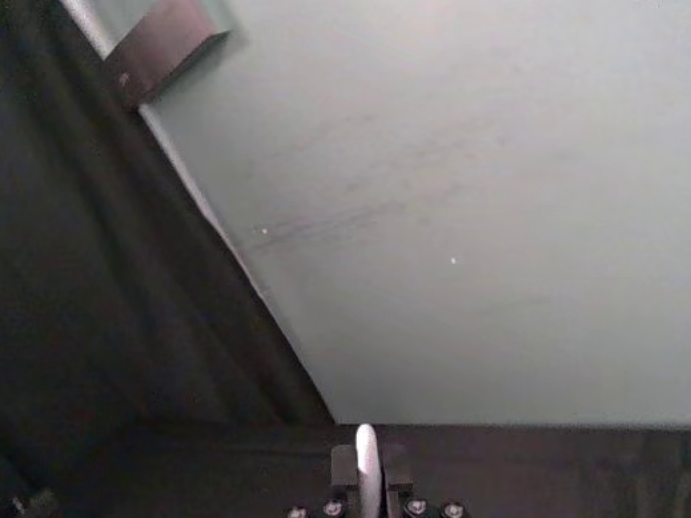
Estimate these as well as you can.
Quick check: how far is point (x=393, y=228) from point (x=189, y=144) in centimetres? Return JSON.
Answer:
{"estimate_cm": 40.8}
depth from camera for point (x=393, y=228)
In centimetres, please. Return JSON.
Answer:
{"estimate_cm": 79.6}
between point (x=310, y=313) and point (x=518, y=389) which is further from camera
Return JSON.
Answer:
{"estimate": "point (x=310, y=313)"}
